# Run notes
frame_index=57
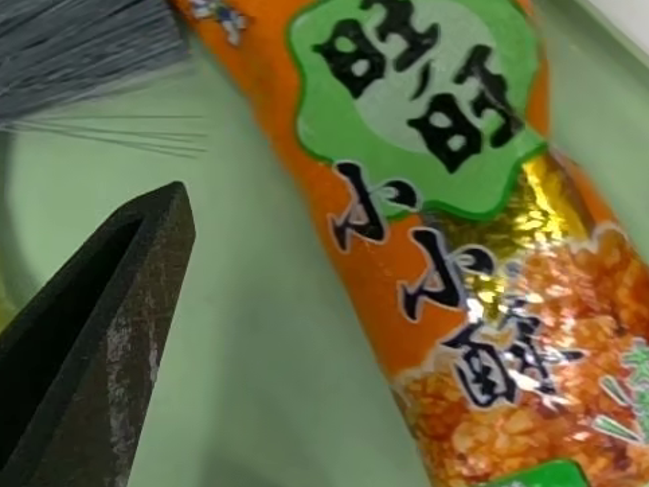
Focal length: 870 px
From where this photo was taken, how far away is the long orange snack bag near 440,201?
22.5 cm
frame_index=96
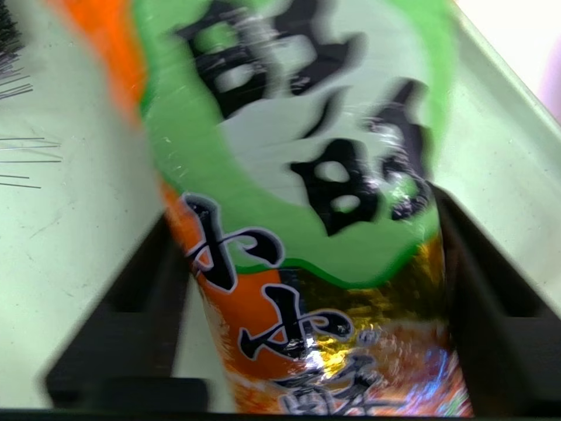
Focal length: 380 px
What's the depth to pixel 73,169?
12.0 cm
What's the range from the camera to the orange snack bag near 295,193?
7.2 cm
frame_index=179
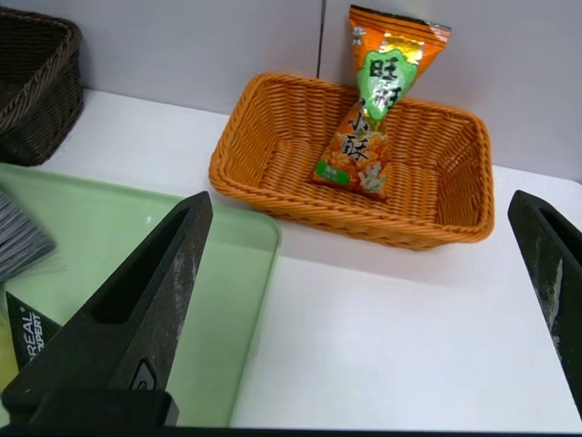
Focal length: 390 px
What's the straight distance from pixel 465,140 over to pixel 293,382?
34.5 cm
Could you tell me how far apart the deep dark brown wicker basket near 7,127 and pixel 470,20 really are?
48.7 cm
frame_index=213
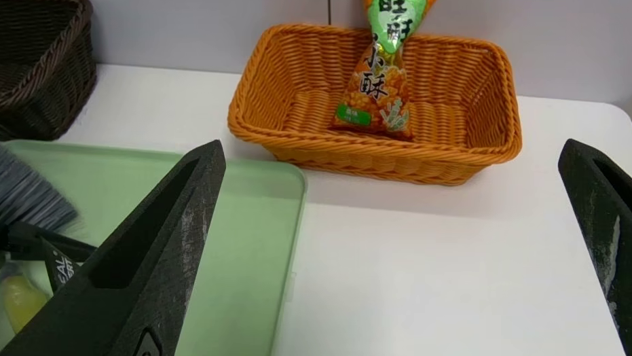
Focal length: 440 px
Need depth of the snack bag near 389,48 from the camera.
45.1 cm
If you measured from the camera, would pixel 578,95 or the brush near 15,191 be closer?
the brush near 15,191
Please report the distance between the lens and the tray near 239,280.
43.3 cm
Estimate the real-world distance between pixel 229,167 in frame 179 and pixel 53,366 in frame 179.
37.3 cm
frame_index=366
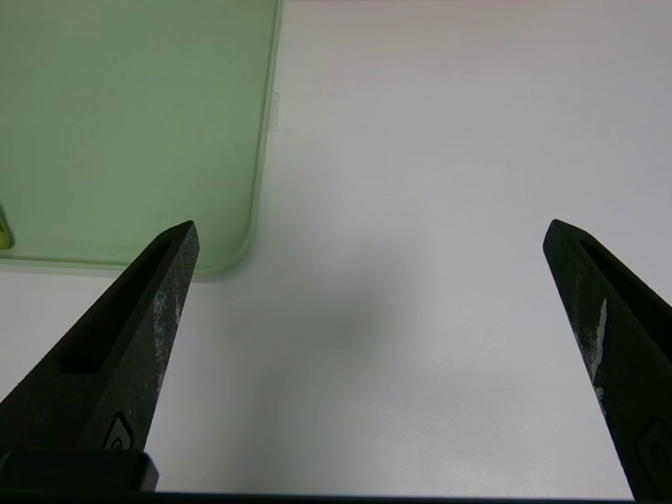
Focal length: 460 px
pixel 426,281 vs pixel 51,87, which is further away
pixel 51,87
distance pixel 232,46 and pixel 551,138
24.1 cm
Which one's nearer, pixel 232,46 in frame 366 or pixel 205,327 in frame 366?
pixel 205,327 in frame 366
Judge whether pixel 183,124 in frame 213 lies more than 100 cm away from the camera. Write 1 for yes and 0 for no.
0
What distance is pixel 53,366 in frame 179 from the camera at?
6.6 cm
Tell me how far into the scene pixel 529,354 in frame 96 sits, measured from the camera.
6.7 cm
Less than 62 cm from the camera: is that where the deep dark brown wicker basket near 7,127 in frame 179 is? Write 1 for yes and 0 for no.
1
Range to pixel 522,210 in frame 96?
14.7 cm
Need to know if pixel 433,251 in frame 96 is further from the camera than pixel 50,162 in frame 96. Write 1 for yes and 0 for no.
0
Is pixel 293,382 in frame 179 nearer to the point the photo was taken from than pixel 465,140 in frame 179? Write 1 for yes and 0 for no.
1
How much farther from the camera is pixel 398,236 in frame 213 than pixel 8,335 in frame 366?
15.6 cm
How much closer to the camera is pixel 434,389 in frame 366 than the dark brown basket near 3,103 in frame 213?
19.3 cm
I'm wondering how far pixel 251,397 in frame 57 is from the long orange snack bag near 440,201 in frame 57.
9.3 cm
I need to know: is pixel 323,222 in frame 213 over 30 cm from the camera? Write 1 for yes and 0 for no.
1
